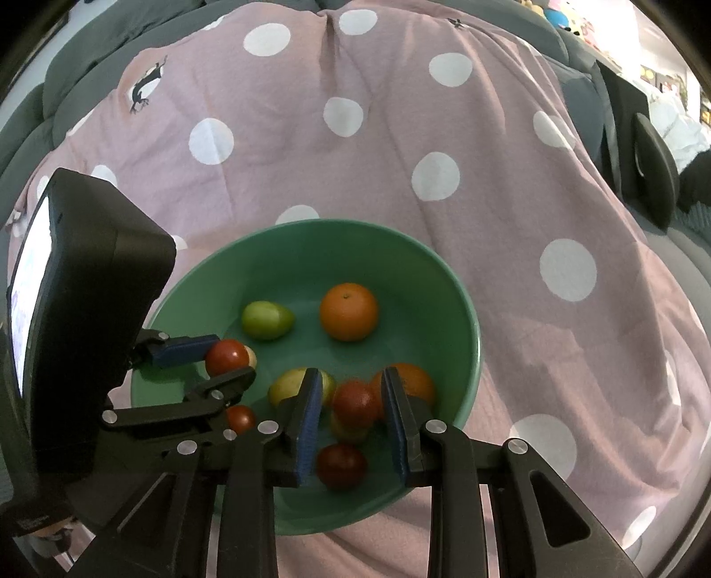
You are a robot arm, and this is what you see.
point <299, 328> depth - 22.9 centimeters
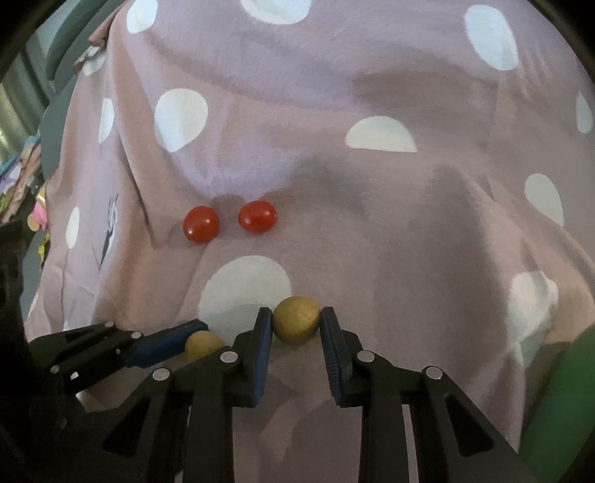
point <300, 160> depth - 15.9 centimeters
